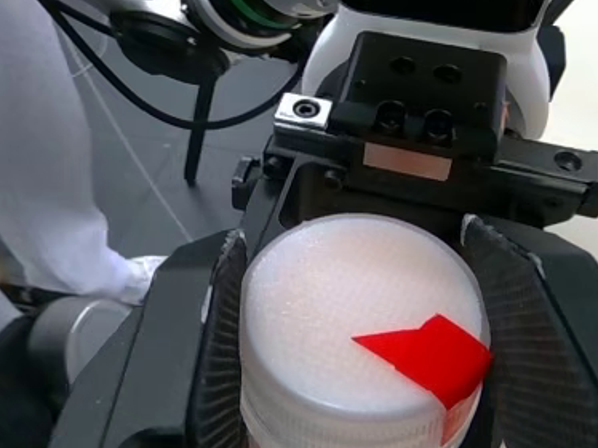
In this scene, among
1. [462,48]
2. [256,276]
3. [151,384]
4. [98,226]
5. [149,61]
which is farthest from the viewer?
[98,226]

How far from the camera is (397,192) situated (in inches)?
5.24

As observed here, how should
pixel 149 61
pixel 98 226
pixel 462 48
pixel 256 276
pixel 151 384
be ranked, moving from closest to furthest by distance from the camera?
1. pixel 151 384
2. pixel 256 276
3. pixel 462 48
4. pixel 149 61
5. pixel 98 226

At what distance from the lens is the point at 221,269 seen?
83 mm

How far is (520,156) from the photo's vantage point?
0.126 meters

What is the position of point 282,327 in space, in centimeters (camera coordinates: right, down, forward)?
(-0.2, 1.4, 8.8)

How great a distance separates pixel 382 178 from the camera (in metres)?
0.131

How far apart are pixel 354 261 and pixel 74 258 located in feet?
3.017

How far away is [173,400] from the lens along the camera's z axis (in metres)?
0.062

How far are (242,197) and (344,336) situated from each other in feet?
0.218

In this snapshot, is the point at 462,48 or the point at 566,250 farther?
the point at 462,48

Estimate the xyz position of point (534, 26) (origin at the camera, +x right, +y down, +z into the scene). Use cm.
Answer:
(4.6, -3.8, 12.0)

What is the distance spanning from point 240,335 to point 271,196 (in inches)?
1.94

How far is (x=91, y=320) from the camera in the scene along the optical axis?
1.450ft

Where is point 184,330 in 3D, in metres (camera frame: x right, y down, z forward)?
(-0.012, 0.012, 0.069)

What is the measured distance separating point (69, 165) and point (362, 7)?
81.0 cm

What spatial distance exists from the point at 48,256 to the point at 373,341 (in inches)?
36.22

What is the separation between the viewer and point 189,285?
0.077 m

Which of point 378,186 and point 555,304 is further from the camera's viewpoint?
point 378,186

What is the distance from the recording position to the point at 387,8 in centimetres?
12.5

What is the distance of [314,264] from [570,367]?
42 mm

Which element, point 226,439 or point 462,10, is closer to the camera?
point 226,439

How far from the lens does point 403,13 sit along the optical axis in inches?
4.90
